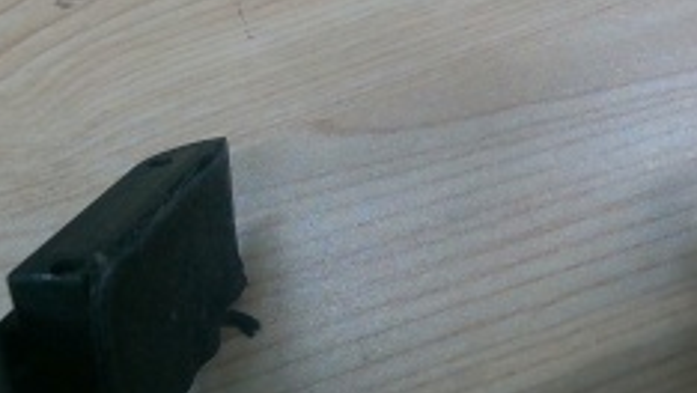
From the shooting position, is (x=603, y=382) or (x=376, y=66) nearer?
(x=603, y=382)

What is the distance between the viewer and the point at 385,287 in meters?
0.13

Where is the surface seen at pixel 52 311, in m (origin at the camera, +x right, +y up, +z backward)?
(-0.029, -0.011, -0.068)

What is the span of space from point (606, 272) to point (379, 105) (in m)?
0.06

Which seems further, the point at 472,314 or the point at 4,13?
the point at 4,13

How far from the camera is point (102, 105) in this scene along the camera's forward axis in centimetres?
15.1

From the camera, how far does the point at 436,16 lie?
0.493 feet

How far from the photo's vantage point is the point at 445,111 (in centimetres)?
14.1

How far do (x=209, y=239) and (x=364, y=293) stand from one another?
4.4 centimetres

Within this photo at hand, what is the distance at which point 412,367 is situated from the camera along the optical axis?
123 mm

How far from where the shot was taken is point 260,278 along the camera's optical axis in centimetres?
13.3

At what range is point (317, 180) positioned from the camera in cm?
13.9

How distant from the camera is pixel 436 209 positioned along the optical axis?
0.438 feet

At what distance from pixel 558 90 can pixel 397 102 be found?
1.43 inches

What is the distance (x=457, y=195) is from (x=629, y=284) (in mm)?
39

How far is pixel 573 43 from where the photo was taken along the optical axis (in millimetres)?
144

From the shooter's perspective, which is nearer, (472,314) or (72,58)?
(472,314)

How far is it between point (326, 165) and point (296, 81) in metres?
0.02

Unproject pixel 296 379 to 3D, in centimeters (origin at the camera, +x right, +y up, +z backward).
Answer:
(-0.9, -3.4, -12.5)

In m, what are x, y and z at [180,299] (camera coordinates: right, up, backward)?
(-0.021, -0.013, -0.085)
